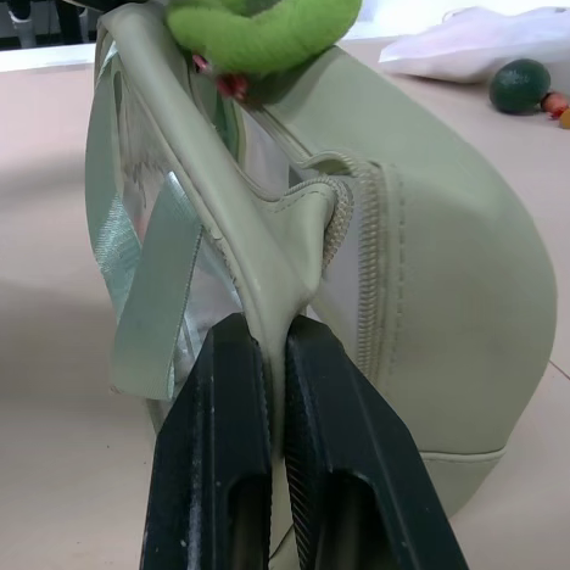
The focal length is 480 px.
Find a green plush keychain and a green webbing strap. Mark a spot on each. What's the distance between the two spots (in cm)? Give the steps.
Green plush keychain: pixel (244, 29), depth ≈ 14.3 cm
Green webbing strap: pixel (146, 279), depth ≈ 12.5 cm
Offset across the image ≈ 7.9 cm
Depth offset = 14.3 - 12.5 = 1.8 cm
Straight-line distance = √(offset across the image² + depth offset²) = √(7.9² + 1.8²) = 8.1 cm
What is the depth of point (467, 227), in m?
0.104
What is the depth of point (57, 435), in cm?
22.0
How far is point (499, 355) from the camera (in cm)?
11.9
